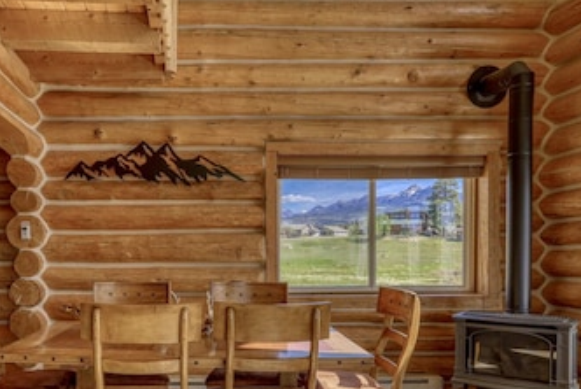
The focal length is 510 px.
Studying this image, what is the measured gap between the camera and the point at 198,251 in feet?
15.1

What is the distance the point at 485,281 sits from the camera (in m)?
5.12

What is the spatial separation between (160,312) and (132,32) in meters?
2.29

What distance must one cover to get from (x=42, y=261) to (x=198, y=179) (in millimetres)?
1632

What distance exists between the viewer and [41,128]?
14.7ft

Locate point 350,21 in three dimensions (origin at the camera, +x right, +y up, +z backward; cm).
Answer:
(50, 154, -503)

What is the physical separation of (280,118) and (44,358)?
10.3 feet

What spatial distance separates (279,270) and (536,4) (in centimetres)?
334

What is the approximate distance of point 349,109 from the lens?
4980 mm

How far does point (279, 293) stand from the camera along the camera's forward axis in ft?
12.5

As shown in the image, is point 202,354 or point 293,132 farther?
point 293,132

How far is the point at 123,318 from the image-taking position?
2202 millimetres

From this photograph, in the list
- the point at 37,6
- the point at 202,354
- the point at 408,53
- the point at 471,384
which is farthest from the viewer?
the point at 408,53

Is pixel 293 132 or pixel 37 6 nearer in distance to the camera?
pixel 37 6

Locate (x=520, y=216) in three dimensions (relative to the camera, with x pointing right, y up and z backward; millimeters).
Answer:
(1878, -219, -4644)

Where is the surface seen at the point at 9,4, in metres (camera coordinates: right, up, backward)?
(-1.91, 1.28, -3.34)

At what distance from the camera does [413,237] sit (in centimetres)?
527

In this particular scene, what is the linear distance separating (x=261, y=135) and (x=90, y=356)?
284 centimetres

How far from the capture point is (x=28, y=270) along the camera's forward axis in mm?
4247

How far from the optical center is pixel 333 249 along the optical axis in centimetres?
514

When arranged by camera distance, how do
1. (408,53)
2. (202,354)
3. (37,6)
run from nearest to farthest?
(202,354) < (37,6) < (408,53)

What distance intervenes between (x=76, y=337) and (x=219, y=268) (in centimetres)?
191

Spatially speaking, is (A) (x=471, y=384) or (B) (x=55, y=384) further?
(A) (x=471, y=384)
